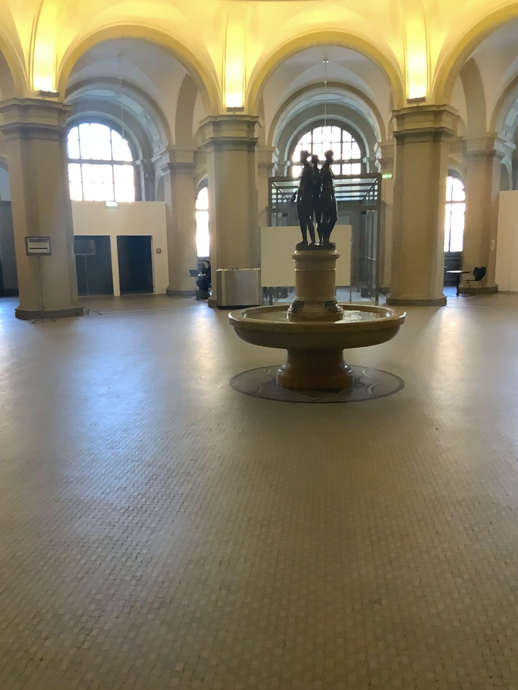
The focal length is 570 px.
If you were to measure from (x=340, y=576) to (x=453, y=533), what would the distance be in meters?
0.78

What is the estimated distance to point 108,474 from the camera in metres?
3.91

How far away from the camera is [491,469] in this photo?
3.95m

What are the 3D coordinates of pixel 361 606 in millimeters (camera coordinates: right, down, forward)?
(441, 1145, 2436)

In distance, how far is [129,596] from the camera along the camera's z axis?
2.54m

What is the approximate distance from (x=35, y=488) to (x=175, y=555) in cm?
134

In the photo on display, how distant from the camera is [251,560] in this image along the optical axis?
2.81 m

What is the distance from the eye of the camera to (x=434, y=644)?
221cm

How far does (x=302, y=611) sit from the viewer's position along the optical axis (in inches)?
94.6

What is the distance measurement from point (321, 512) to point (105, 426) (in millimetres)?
2348

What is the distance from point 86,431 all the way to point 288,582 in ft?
8.92

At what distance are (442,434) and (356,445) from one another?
30.3 inches

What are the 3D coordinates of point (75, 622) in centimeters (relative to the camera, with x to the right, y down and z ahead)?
(-75, 118, 236)

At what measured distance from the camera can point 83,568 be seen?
2.76 m

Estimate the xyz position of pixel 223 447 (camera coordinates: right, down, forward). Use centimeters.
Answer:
(-26, 85, 440)

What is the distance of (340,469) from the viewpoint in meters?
3.96

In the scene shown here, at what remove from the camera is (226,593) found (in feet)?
8.34
